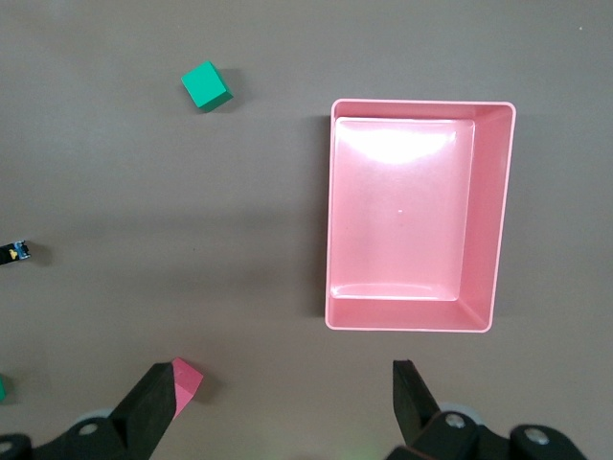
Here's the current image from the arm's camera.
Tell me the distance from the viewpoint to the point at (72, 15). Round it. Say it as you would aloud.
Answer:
fifty-six centimetres
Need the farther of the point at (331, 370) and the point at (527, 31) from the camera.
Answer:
the point at (331, 370)
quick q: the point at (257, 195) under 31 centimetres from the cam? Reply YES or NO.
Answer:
NO
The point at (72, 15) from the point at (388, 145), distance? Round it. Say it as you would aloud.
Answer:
fifty-two centimetres
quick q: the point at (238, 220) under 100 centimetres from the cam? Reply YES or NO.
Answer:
YES
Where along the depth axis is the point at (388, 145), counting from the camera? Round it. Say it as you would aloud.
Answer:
fifty-eight centimetres
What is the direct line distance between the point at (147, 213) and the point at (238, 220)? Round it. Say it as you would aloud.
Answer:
fifteen centimetres
